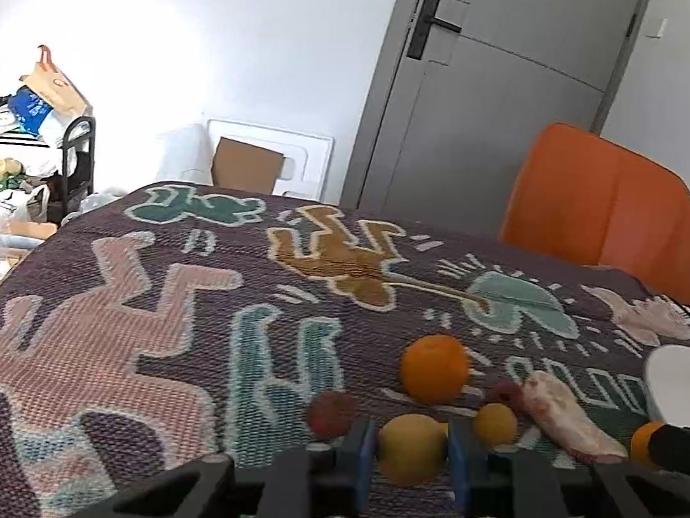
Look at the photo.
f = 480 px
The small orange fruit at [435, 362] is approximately 4.0 cm in width.
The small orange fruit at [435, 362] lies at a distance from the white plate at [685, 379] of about 24.3 cm.
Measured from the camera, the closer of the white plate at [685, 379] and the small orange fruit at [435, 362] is the small orange fruit.
